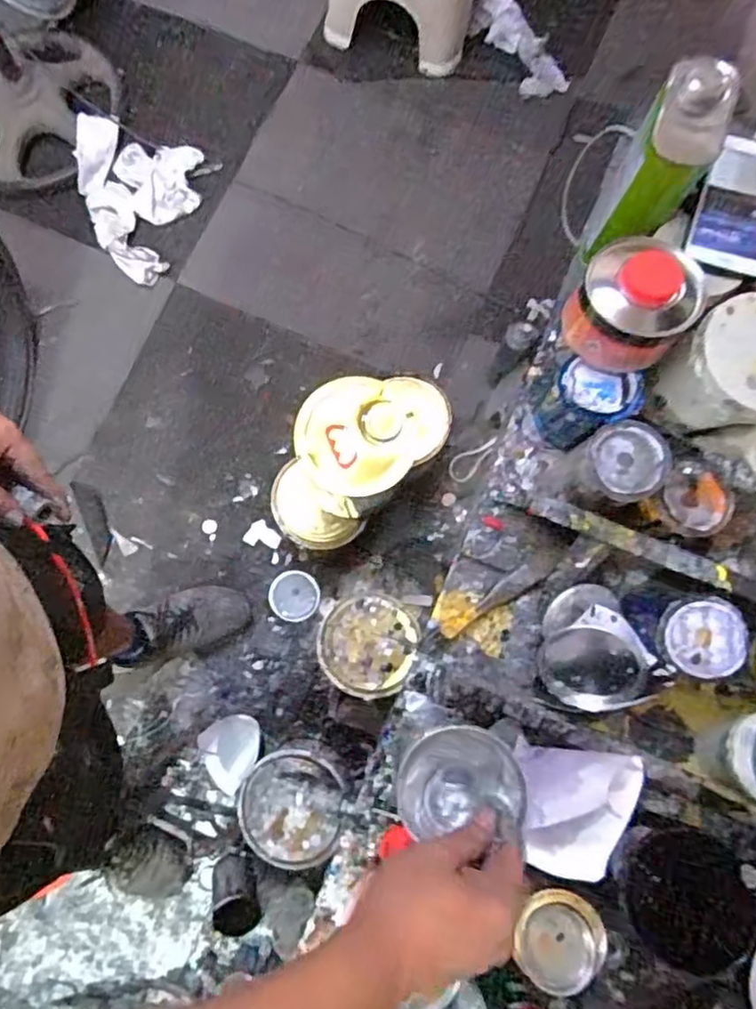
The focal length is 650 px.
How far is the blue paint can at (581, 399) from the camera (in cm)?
64.5
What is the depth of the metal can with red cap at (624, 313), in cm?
58.2
